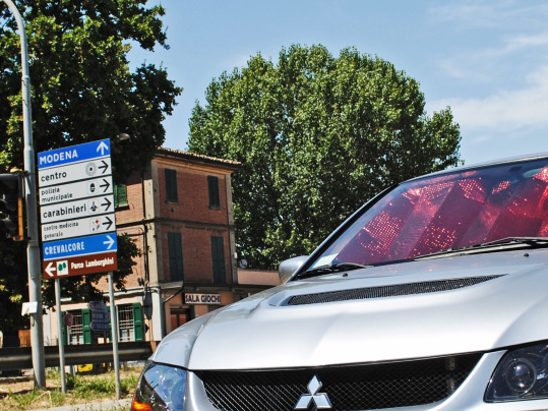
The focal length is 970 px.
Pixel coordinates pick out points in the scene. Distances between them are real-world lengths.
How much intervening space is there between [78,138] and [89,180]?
47.9 feet

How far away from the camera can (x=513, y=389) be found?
2751 millimetres

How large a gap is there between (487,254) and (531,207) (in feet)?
1.64

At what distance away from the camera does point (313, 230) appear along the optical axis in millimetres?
47416

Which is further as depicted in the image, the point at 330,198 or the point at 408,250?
the point at 330,198

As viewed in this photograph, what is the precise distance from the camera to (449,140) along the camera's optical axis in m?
49.0

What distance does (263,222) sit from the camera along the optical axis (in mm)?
49829

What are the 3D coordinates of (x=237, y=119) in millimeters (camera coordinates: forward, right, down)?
(50829, -1900, -4449)

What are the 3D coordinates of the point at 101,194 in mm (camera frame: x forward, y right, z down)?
(11949, -2118, -127)

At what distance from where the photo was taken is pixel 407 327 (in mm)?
2940

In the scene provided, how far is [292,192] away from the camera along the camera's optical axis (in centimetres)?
4760

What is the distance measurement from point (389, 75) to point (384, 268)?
4535 cm

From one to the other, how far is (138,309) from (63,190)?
35.6 metres

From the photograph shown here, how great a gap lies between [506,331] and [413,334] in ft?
0.90

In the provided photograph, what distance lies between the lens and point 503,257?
3.65m

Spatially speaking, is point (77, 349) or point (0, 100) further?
point (0, 100)

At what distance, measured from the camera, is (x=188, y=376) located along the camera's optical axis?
10.9 ft

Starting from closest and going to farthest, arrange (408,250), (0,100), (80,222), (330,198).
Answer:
(408,250), (80,222), (0,100), (330,198)

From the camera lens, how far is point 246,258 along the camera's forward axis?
5259 cm

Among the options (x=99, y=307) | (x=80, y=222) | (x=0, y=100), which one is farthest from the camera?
(x=99, y=307)

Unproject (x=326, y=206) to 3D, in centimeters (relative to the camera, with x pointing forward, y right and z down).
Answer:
(4643, 253, 4)

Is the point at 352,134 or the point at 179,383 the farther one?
the point at 352,134

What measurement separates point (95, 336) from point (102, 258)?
1212 inches
